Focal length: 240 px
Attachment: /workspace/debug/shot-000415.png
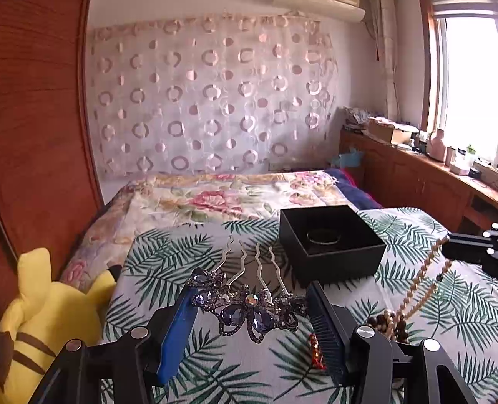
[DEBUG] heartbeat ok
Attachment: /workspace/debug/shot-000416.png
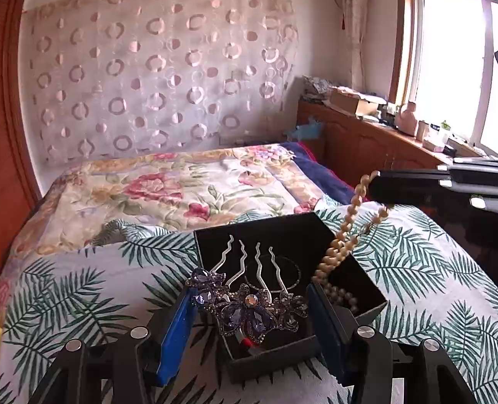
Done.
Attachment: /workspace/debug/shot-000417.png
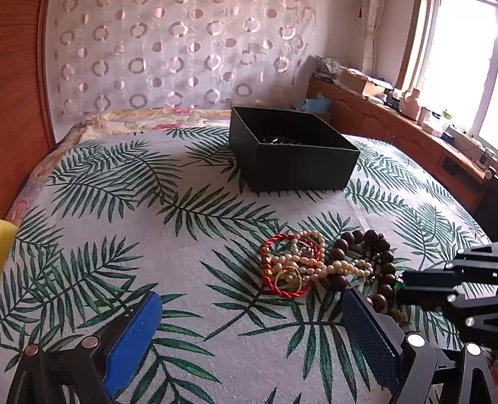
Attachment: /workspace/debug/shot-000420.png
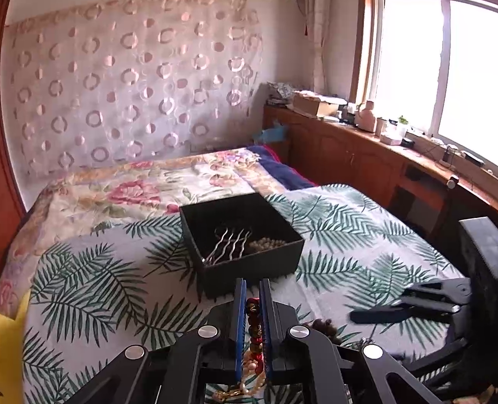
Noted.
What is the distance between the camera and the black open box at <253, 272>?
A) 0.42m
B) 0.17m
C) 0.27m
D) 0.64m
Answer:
C)
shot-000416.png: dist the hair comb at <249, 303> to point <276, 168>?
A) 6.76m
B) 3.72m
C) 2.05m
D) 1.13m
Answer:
D)
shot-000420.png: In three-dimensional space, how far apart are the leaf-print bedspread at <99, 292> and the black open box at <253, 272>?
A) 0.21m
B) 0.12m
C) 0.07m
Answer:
A)
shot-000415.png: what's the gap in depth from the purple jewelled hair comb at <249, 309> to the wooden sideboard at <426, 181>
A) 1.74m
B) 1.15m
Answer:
B)
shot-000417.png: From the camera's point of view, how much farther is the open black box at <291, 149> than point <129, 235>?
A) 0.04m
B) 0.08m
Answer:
A)
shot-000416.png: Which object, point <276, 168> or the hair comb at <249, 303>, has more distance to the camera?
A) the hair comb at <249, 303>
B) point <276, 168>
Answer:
B)
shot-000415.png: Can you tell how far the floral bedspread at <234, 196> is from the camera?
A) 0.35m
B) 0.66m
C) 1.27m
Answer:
C)
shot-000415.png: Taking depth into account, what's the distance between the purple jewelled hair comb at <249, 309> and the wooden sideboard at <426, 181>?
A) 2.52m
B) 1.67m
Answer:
B)
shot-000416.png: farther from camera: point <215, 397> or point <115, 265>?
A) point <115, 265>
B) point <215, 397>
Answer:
A)
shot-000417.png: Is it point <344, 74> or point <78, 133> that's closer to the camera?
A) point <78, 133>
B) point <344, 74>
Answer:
A)
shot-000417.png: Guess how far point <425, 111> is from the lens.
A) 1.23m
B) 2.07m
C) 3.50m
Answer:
A)
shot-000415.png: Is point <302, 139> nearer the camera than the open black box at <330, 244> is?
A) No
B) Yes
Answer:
A)
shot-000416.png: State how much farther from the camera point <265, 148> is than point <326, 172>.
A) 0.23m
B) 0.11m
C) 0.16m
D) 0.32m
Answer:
A)
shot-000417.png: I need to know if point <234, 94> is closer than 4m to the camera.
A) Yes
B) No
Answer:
A)
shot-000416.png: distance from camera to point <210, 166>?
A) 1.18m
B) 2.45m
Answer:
A)
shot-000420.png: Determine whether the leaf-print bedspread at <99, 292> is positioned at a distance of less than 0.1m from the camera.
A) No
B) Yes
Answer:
A)
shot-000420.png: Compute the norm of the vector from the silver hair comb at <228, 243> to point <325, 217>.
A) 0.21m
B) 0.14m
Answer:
A)
